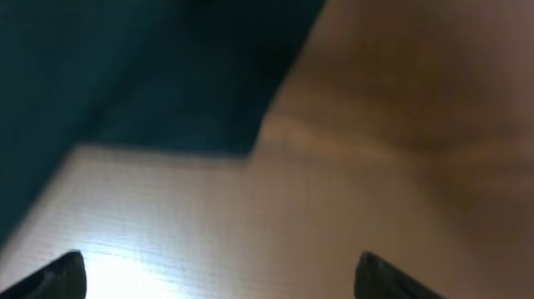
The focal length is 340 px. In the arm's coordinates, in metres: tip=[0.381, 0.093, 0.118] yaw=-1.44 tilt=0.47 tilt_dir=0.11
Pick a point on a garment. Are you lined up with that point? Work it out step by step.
Garment: pixel (45, 60)
Where the gripper would land: (216, 215)
Error right in the image ≈ -0.113 m
Error up in the image ≈ 0.102 m
Image right, in the arm's axes = (cos(yaw), sin(yaw)) = (cos(-1.44), sin(-1.44)) = (0.130, -0.991)
Image up, in the arm's axes = (-sin(yaw), cos(yaw)) = (0.991, 0.130)
Move = error right · image right + error up · image up = -0.113 · (0.130, -0.991) + 0.102 · (0.991, 0.130) = (0.086, 0.125) m
Target = tip + move = (0.381, 0.093) + (0.086, 0.125) = (0.467, 0.218) m
Length of the move = √(0.086² + 0.125²) = 0.152 m
Lined up (within 0.02 m)? 0.152 ≥ 0.02, so no
